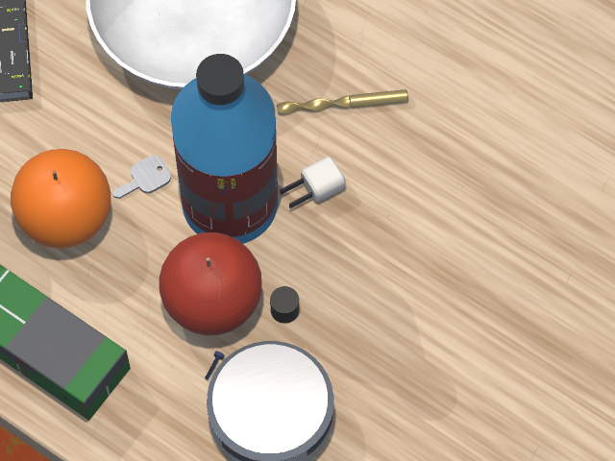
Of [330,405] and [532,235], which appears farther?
[532,235]

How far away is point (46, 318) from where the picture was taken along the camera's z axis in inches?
54.50

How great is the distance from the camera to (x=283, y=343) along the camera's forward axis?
1.382 m

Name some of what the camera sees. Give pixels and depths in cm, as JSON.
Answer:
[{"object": "bottle", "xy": [226, 151], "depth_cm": 132.0}, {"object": "can", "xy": [270, 403], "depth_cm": 136.1}]

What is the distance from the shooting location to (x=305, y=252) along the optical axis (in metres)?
1.444

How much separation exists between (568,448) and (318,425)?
17.3cm

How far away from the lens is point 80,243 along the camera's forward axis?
1.420 m

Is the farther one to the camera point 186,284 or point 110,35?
point 110,35

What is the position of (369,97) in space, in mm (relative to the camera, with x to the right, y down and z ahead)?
(45, -97, 1485)

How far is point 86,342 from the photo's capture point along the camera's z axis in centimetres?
137.7

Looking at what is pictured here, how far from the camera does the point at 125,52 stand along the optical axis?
1.491m

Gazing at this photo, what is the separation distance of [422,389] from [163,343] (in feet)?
0.594

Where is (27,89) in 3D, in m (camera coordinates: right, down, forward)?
(-0.203, -0.102, 1.481)

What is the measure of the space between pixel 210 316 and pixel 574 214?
10.91 inches

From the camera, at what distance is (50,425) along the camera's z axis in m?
1.391

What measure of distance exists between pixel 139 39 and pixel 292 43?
4.44 inches

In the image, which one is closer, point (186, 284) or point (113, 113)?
point (186, 284)

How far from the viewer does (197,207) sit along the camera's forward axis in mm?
1404
